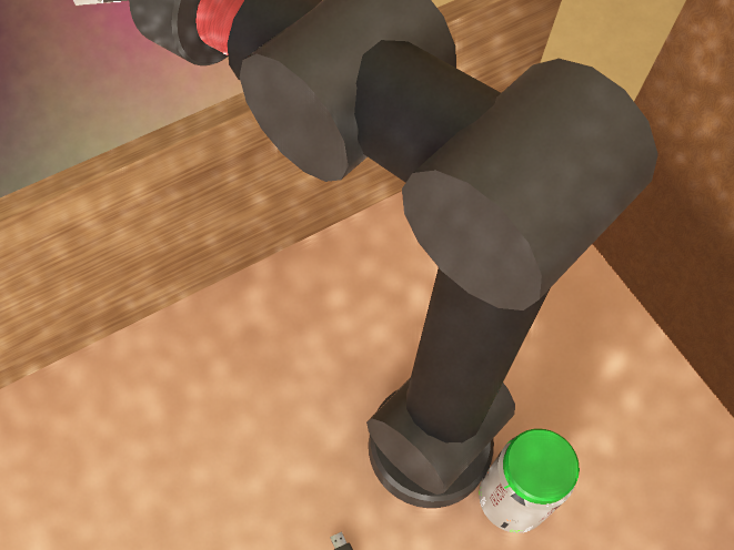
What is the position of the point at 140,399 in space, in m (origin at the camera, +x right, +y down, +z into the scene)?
(-0.224, 0.124, 0.882)

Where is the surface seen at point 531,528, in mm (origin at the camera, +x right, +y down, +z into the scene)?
(151, 234, 829)

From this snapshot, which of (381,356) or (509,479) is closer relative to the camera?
(509,479)

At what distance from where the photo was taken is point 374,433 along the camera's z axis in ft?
2.600

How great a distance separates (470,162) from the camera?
42.6 centimetres

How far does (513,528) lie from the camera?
2.706 feet

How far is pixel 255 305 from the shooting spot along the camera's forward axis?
0.938m

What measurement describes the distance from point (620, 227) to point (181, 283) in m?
0.743

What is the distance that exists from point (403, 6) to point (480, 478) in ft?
1.555

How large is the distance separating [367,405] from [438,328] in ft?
1.058

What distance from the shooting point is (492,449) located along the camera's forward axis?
33.39 inches

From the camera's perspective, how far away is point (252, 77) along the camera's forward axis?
1.734 feet

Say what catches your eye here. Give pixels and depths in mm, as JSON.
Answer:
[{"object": "jar", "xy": [529, 480], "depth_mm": 746}]

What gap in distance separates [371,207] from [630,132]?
571mm

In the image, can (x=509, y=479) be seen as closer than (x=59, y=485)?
Yes

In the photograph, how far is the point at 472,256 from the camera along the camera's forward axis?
0.459m

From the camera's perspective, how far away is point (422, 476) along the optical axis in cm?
77.7

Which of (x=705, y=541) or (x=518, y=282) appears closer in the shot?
(x=518, y=282)
